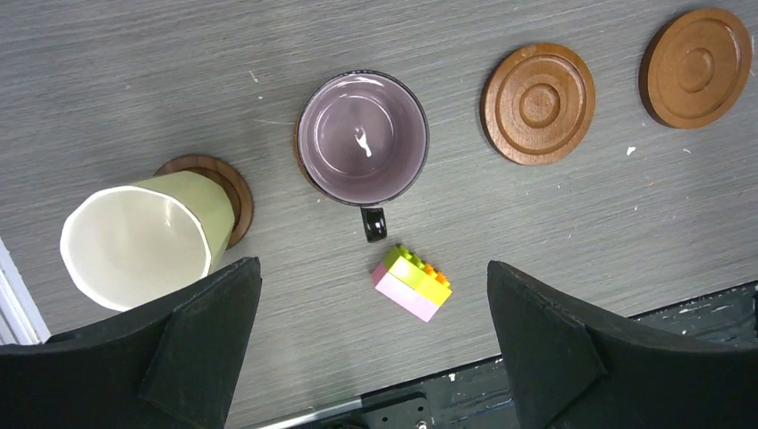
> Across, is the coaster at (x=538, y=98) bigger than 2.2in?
Yes.
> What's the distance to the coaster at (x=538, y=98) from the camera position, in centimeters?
I'd estimate 35.7cm.
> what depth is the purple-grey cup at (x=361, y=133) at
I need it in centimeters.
34.5cm, roughly.
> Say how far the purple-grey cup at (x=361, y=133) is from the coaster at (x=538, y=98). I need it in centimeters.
Straight line: 16.8cm.
